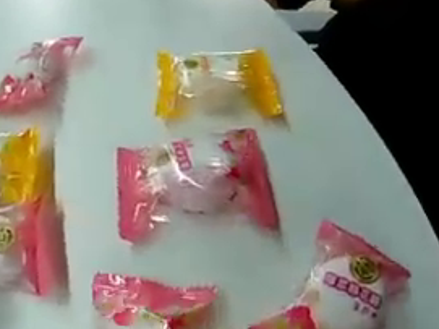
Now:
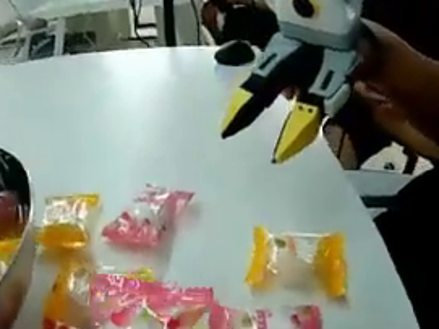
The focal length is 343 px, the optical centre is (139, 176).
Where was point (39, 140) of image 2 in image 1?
out of view
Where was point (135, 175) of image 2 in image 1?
[21, 44]
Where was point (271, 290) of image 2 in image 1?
[189, 119]
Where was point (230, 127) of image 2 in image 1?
out of view
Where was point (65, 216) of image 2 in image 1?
out of view
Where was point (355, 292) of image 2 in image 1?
[298, 112]
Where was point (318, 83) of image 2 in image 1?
out of view
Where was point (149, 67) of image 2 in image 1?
out of view
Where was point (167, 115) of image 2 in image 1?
out of view
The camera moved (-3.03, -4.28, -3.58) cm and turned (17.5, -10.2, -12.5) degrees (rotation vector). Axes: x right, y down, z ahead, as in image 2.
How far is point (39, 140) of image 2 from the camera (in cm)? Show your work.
In image 1: out of view, so can't triangulate
Depth ≈ 42.7 cm
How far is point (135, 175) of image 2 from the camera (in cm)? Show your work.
In image 1: (21, 44)
Lens distortion: too large to triangulate
Depth ≈ 34.3 cm
